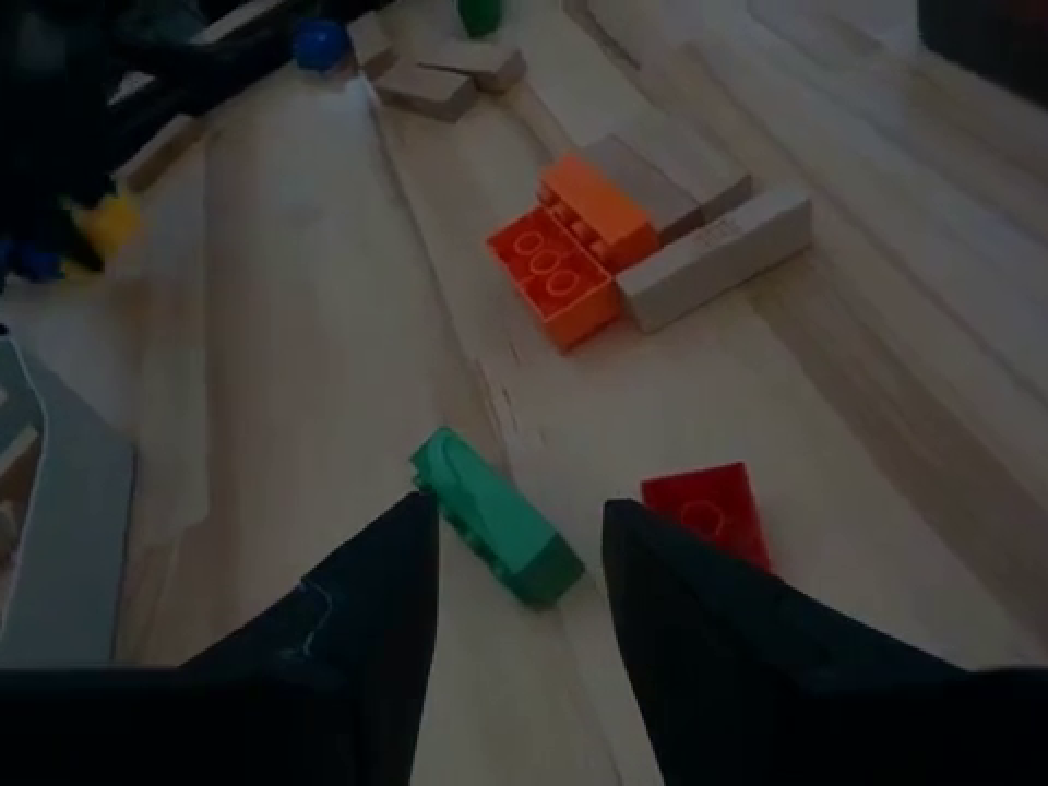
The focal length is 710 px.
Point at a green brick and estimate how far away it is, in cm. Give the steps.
Location: (498, 518)
Edges: (421, 448), (565, 591)
Apparent span = √((565 - 421)² + (591 - 448)²) = 203 px
Real span ≈ 6.9 cm
Depth = focal length · real span / apparent span = 710 · 6.9 / 203 = 24.1 cm
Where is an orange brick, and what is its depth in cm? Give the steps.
Location: (568, 243)
Edges: (525, 298), (587, 253)
Apparent span = √((587 - 525)² + (298 - 253)²) = 77 px
Real span ≈ 3.1 cm
Depth = focal length · real span / apparent span = 710 · 3.1 / 77 = 28.6 cm
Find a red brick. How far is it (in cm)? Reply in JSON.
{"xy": [704, 509], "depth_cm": 21.2}
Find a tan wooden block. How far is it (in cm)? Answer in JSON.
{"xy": [715, 258], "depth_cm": 26.8}
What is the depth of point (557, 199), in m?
0.310
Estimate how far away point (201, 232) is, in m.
0.484
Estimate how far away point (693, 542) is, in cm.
8.6
